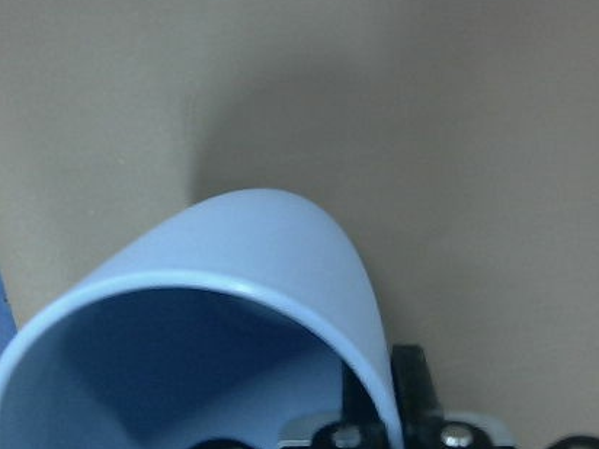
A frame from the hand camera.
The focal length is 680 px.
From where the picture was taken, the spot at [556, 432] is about 25.4 centimetres away.
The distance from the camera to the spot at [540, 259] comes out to 23.5 centimetres.
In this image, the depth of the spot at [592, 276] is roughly 23.7 centimetres.
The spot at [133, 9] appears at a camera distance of 21.7 centimetres.
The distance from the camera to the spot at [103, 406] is 17.2 centimetres.
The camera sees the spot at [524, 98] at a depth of 22.0 centimetres.
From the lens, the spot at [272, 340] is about 22.7 centimetres away.
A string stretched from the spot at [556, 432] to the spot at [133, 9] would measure 21.3 centimetres.
